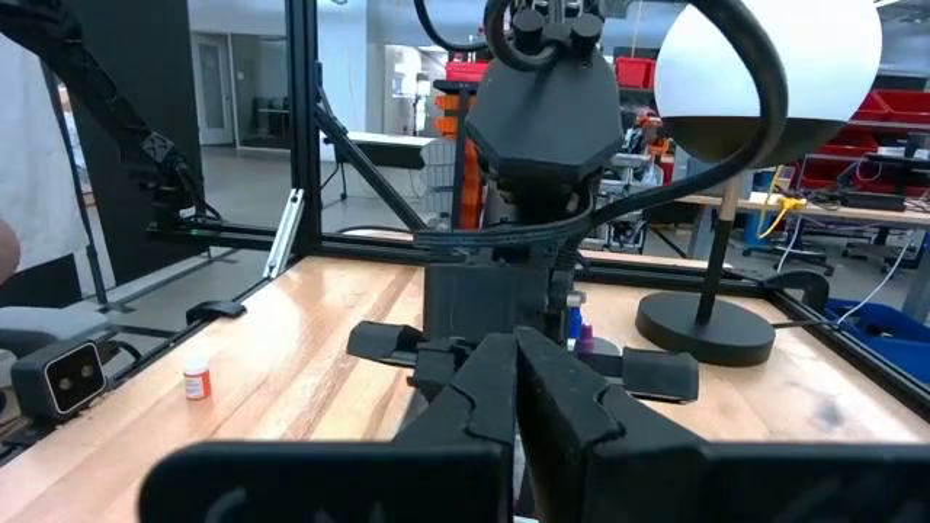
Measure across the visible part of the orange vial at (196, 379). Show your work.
Physical size ≈ 3.6 cm
Edge pixels: (196, 356), (196, 398)
Size in the image = 398 - 356 = 42 px
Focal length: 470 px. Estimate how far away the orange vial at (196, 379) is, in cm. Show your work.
Distance from the camera = focal length × physical size / size in the image = 470 × 3.6 / 42 = 40.3 cm
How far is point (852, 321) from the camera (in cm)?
235.3
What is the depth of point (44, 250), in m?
2.125
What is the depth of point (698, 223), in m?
2.484
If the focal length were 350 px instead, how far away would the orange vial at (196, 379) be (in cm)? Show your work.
Distance from the camera = focal length × physical size / size in the image = 350 × 3.6 / 42 = 30.0 cm
